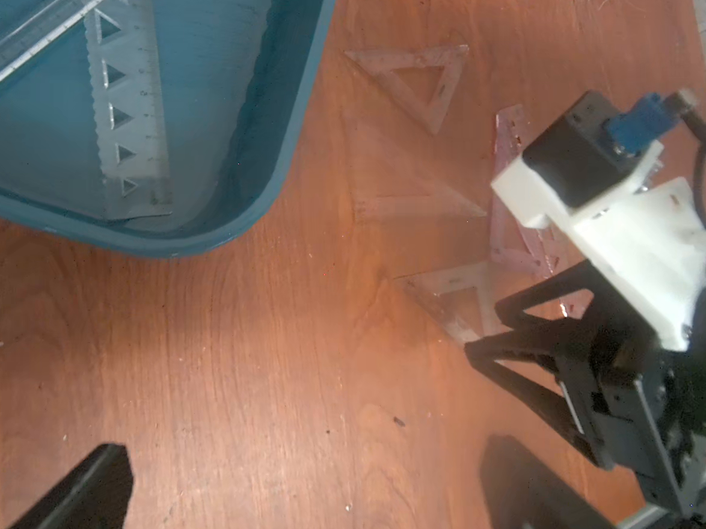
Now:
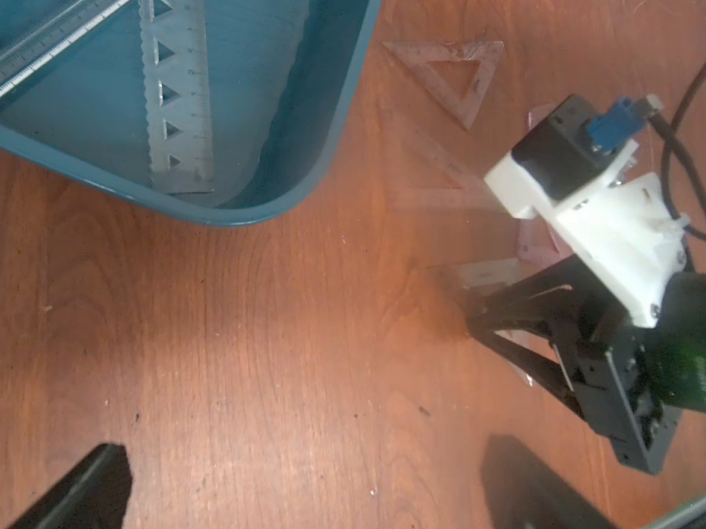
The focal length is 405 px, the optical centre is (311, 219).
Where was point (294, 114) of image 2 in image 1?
[251, 131]
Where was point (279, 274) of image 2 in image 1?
[244, 293]
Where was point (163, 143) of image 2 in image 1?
[116, 167]
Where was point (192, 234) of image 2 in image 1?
[151, 258]
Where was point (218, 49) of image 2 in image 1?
[172, 68]
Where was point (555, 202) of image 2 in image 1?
moved
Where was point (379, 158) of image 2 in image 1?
[344, 169]
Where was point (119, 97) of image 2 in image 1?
[68, 122]
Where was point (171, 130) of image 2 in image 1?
[124, 154]
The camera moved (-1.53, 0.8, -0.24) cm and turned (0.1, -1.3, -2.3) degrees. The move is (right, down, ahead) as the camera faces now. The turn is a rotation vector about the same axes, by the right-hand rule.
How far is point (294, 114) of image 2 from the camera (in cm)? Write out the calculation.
In image 1: (251, 131)
Lens distortion: small
Corrected for the turn = (251, 131) rotated by (-0.1, 1.3, 2.3) degrees = (264, 130)
Parallax in x = 264 - 294 = -30 px
Pixels from centre = 264 - 311 = -47 px
Depth = (focal length * move right - pixels from centre * move ahead) / parallax = (405 * (-1.53) - (-47) * (-0.24)) / (-30) = (-619.65 - 11.28) / (-30) = -630.93 / (-30) = 21.0 cm
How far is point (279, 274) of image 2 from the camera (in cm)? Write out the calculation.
In image 1: (244, 293)
Lens distortion: small
Corrected for the turn = (244, 293) rotated by (-0.1, 1.3, 2.3) degrees = (250, 291)
Parallax in x = 250 - 279 = -29 px
Pixels from centre = 250 - 311 = -61 px
Depth = (focal length * move right - pixels from centre * move ahead) / parallax = (405 * (-1.53) - (-61) * (-0.24)) / (-29) = (-619.65 - 14.64) / (-29) = -634.29 / (-29) = 21.9 cm
